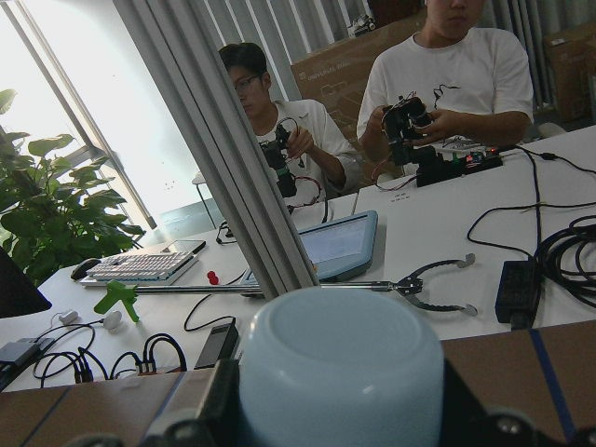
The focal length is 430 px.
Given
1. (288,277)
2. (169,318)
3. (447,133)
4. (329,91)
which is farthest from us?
(329,91)

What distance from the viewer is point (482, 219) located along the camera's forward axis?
84.3cm

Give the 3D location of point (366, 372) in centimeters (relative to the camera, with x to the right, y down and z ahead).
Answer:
(1.6, 3.7, 10.7)

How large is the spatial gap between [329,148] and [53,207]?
2.105m

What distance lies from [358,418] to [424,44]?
1496mm

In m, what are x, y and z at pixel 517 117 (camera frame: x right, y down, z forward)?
(0.652, -0.318, 1.299)

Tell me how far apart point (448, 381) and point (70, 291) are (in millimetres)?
1482

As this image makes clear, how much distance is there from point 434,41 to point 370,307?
1.433 m

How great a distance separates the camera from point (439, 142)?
1.330 m

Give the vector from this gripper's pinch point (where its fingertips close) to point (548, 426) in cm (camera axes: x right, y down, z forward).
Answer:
(21.0, 12.4, 22.4)

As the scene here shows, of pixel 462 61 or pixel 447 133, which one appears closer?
pixel 447 133

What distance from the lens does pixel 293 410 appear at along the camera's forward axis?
0.106m

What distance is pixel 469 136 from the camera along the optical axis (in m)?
1.264

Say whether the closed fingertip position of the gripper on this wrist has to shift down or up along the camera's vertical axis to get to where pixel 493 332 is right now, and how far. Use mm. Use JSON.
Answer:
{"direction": "down", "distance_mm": 93}

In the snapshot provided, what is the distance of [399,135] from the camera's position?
3.536ft

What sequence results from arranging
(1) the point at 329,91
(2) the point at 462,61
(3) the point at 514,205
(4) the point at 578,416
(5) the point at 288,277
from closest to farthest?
(4) the point at 578,416
(5) the point at 288,277
(3) the point at 514,205
(2) the point at 462,61
(1) the point at 329,91

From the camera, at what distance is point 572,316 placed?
566 mm

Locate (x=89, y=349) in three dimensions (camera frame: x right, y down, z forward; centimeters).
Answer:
(-48.2, 29.0, 99.3)

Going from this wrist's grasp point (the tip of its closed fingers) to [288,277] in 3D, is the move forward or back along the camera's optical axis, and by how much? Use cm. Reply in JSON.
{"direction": "forward", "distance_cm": 32.2}

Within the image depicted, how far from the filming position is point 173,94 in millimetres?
407

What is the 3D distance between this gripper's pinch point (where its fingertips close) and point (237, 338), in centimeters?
67.9

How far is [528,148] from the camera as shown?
1.018 m

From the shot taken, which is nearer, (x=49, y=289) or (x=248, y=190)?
(x=248, y=190)

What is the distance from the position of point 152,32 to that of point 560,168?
84.8 centimetres

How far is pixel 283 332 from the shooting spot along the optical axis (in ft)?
0.399

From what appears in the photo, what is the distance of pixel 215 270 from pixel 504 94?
1024mm

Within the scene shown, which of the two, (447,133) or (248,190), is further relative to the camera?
(447,133)
